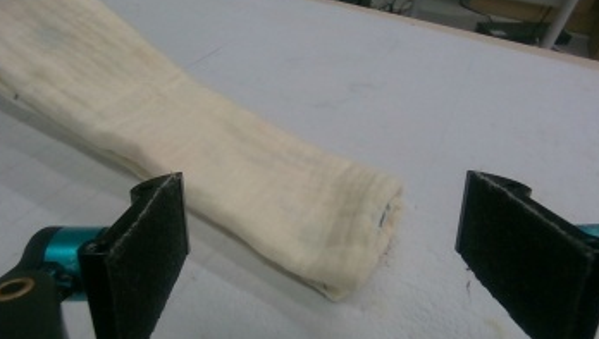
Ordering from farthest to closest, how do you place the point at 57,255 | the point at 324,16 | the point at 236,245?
the point at 324,16 → the point at 236,245 → the point at 57,255

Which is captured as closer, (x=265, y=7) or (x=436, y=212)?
(x=436, y=212)

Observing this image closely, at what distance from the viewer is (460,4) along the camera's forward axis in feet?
7.959

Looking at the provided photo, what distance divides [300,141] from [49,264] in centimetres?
16.9

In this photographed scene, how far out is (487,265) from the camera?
0.090 m

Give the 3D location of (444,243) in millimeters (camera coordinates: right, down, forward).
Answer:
(74, 38, 194)

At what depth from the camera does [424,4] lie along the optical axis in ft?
7.879

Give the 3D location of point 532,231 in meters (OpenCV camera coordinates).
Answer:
(0.046, 0.012, 0.076)

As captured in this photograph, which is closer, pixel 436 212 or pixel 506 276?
pixel 506 276

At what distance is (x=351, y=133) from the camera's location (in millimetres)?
258

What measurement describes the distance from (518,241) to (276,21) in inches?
14.36

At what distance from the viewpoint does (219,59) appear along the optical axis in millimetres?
326

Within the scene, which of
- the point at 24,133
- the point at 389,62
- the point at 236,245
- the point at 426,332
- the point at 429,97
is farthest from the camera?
the point at 389,62

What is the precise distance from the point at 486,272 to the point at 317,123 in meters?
0.186

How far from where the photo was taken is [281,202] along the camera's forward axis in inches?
7.66

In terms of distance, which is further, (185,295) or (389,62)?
(389,62)

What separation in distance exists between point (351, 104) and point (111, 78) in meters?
0.167

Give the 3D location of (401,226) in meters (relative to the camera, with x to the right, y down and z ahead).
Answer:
(0.054, 0.030, 0.200)

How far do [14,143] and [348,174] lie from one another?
0.208m

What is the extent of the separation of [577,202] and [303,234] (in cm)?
16.6

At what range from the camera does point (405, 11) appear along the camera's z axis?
2194 millimetres

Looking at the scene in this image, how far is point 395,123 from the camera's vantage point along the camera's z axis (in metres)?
0.270

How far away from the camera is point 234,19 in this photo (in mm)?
392
